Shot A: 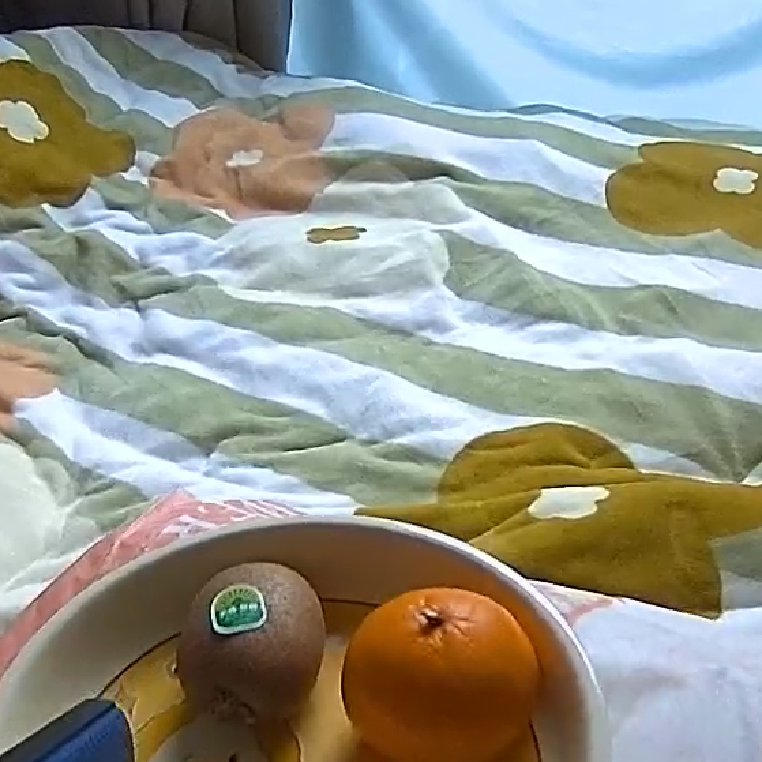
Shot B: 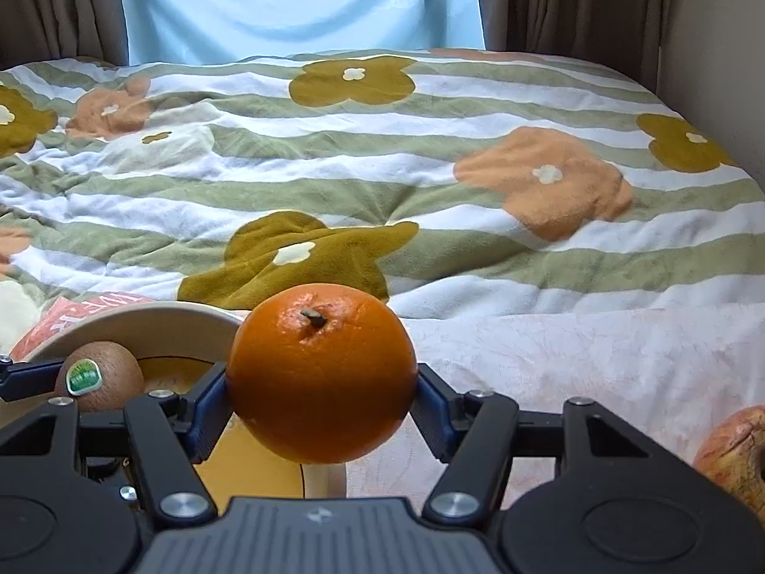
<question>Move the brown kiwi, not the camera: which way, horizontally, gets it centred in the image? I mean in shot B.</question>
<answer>right</answer>
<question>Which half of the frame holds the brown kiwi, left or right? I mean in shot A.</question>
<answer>left</answer>
